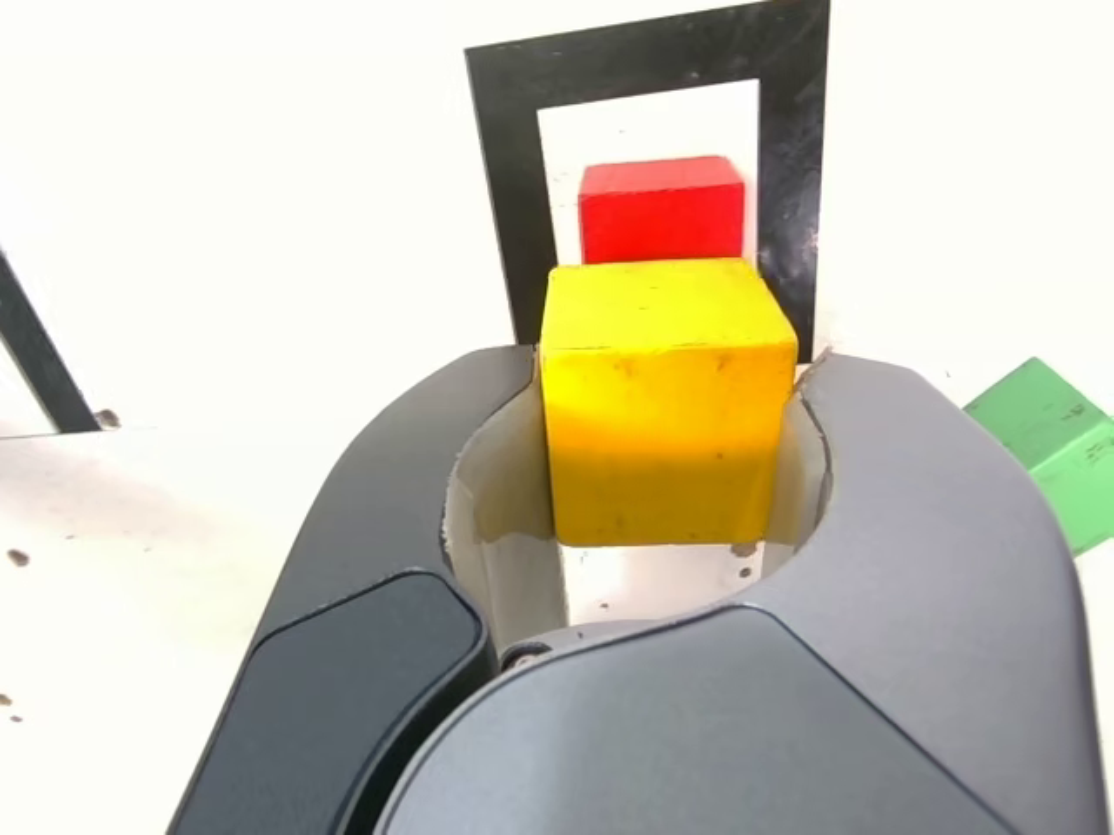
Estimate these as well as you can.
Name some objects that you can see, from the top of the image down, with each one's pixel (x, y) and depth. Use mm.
- red cube: [686, 207]; 164 mm
- green cube: [1066, 444]; 190 mm

